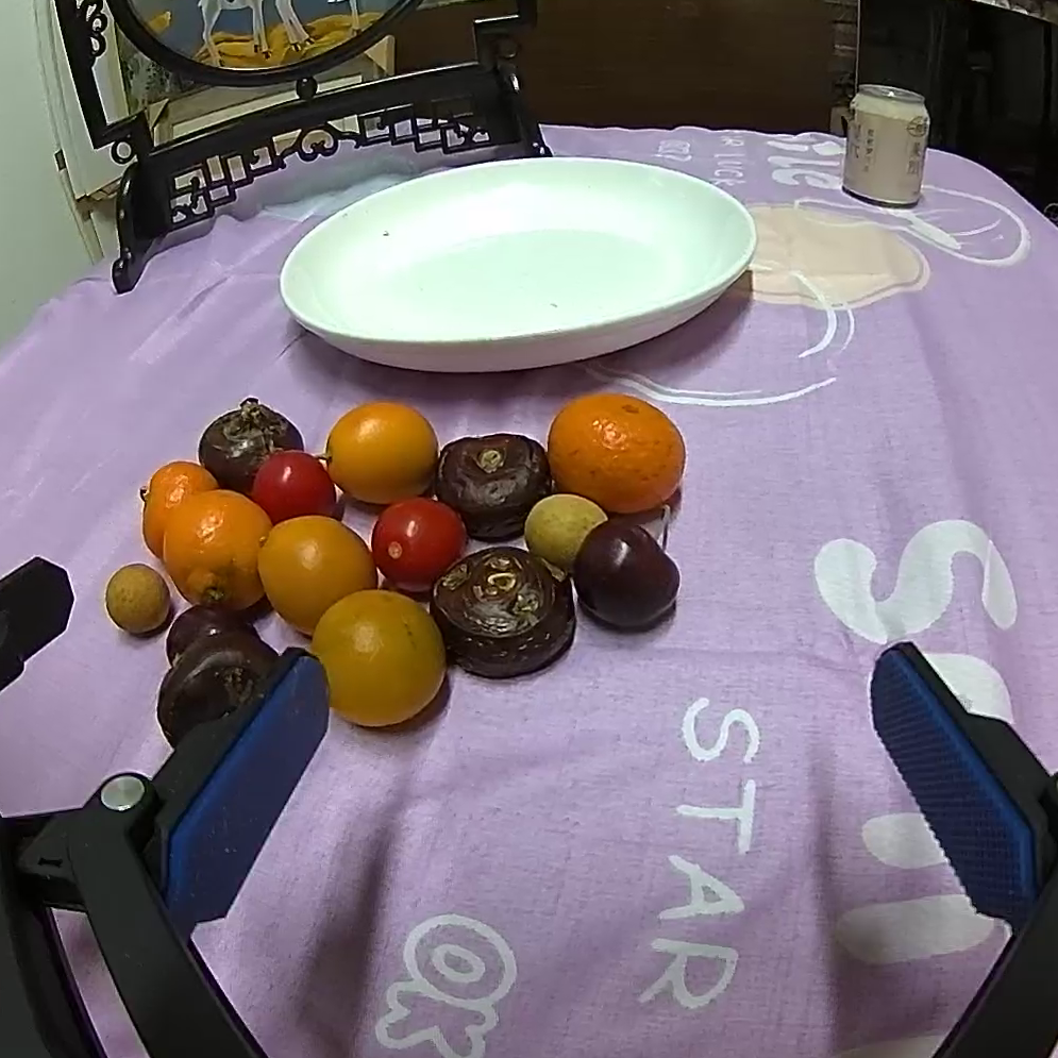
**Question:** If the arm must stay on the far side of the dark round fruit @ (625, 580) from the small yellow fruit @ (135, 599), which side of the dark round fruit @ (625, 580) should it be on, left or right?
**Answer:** Right

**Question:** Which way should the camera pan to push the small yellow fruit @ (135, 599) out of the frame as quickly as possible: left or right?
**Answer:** Right

